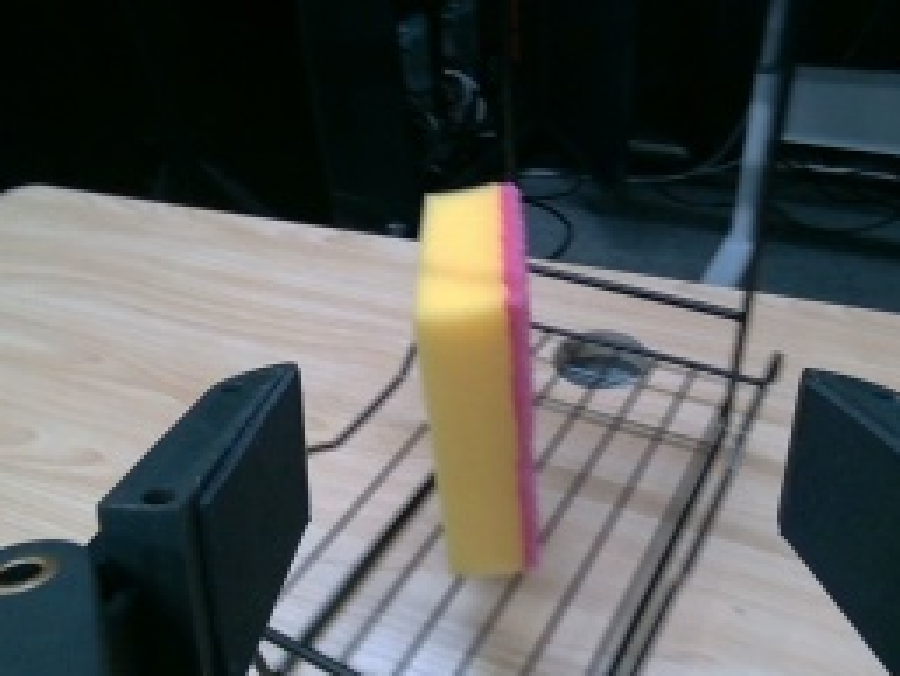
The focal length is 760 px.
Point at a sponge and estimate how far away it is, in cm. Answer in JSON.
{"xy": [471, 281], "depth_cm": 19.8}
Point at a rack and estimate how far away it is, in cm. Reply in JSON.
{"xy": [506, 660], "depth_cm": 27.3}
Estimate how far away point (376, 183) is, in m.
1.608
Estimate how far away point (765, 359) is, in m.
0.388
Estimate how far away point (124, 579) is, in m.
0.068
